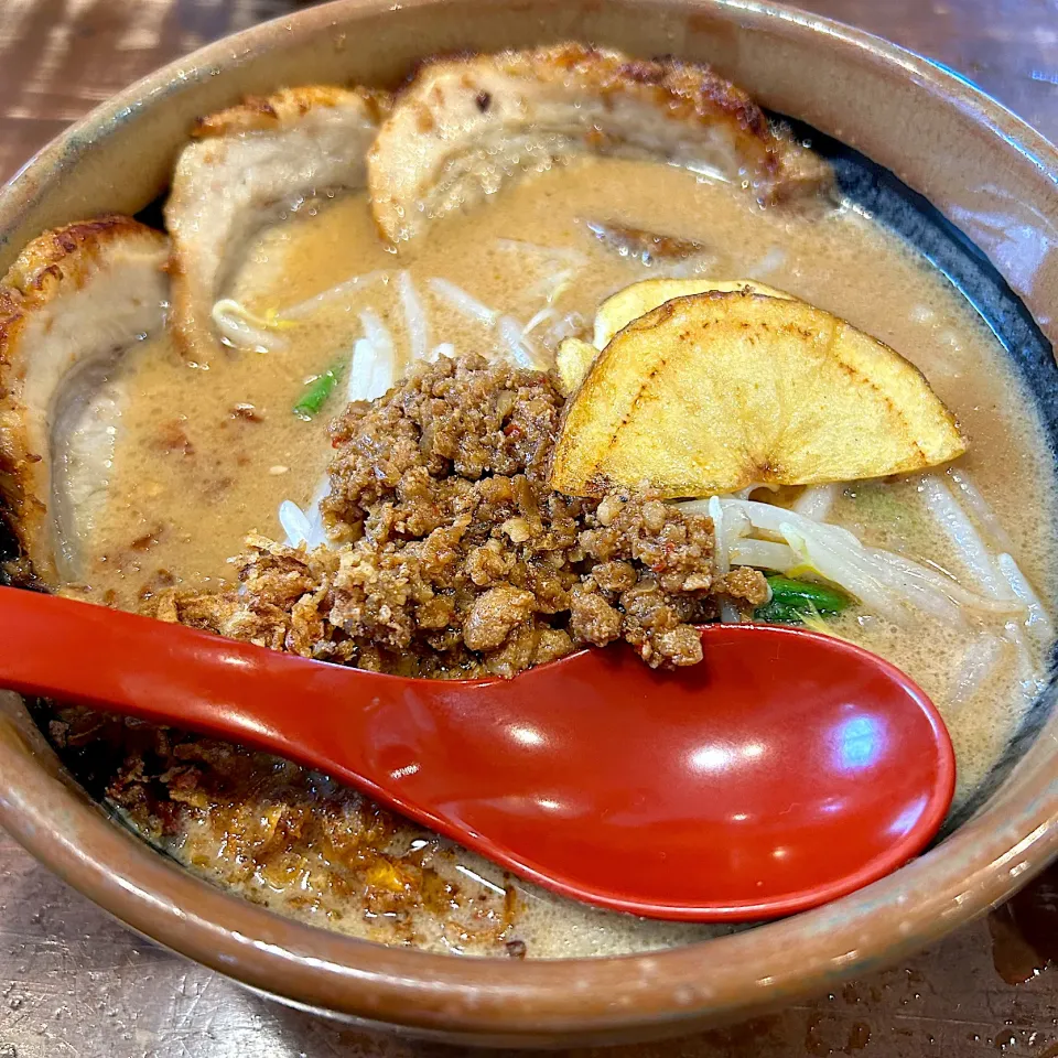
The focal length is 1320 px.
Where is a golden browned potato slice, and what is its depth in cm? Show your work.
Position in the image: (746, 405)
Opposite edges: (568, 408), (938, 401)
Size in the image = sqrt((938 - 568)**2 + (408 - 401)**2) = 370 px
True size ~ 6.7 cm
Distance from the camera = focal length * true size / size in the image = 1320 * 6.7 / 370 = 23.9 cm
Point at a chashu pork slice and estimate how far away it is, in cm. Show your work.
Position in the image: (563, 120)
Opposite edges: (378, 137), (821, 160)
Size in the image = sqrt((821 - 378)**2 + (160 - 137)**2) = 444 px
True size ~ 9.8 cm
Distance from the camera = focal length * true size / size in the image = 1320 * 9.8 / 444 = 29.1 cm
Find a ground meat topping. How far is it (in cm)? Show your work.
Position in the image: (473, 547)
Opposite edges: (164, 595), (764, 582)
Size in the image = sqrt((764 - 164)**2 + (595 - 582)**2) = 600 px
True size ~ 10.1 cm
Distance from the camera = focal length * true size / size in the image = 1320 * 10.1 / 600 = 22.2 cm
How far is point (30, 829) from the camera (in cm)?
19.0
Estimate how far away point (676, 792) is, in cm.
20.9
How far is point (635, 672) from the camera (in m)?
0.217
